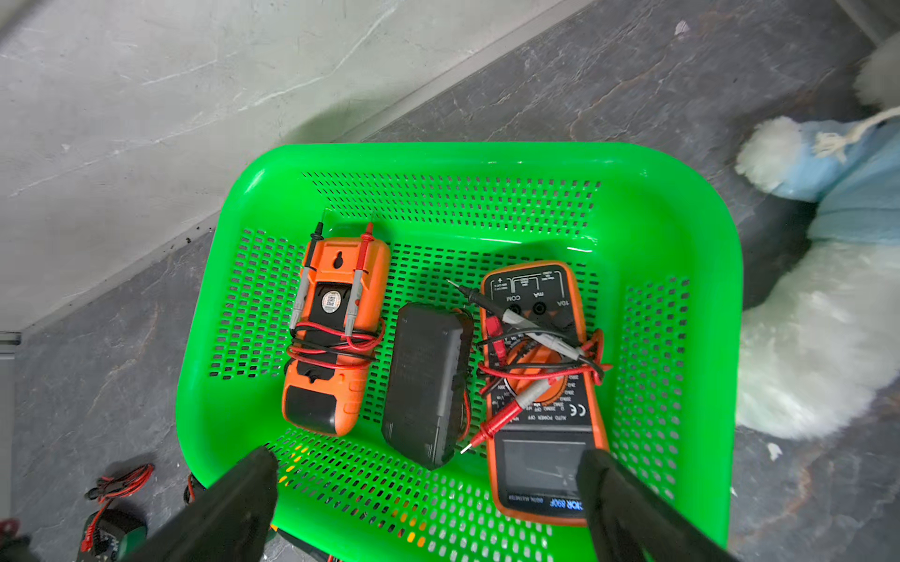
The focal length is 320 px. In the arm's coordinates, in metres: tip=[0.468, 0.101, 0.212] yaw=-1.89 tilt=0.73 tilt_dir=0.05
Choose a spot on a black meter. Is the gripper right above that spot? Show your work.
Black meter: at (429, 383)
Going straight down, the gripper lands at: (497, 397)
Error right in the picture ≈ -0.053 m
Error up in the picture ≈ 0.008 m
Picture right, in the arm's axes = (cos(yaw), sin(yaw)) = (cos(-1.89), sin(-1.89)) = (-0.314, -0.949)
Picture up, in the arm's axes = (-sin(yaw), cos(yaw)) = (0.949, -0.314)
Move = error right · picture right + error up · picture up = -0.053 · (-0.314, -0.949) + 0.008 · (0.949, -0.314) = (0.024, 0.048) m
Goal = tip + move = (0.468, 0.101) + (0.024, 0.048) = (0.492, 0.149) m
Distance to move = √(0.024² + 0.048²) = 0.054 m
Lined up (within 0.02 m)? 0.054 ≥ 0.02, so no
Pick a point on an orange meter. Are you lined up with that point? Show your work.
Orange meter: at (335, 329)
Going straight down, the gripper lands at: (497, 397)
Error right in the picture ≈ -0.140 m
Error up in the picture ≈ 0.048 m
Picture right, in the arm's axes = (cos(yaw), sin(yaw)) = (cos(-1.89), sin(-1.89)) = (-0.314, -0.949)
Picture up, in the arm's axes = (-sin(yaw), cos(yaw)) = (0.949, -0.314)
Move = error right · picture right + error up · picture up = -0.140 · (-0.314, -0.949) + 0.048 · (0.949, -0.314) = (0.090, 0.118) m
Goal = tip + move = (0.468, 0.101) + (0.090, 0.118) = (0.558, 0.219) m
Distance to move = √(0.090² + 0.118²) = 0.148 m
Lined up (within 0.02 m)? 0.148 ≥ 0.02, so no
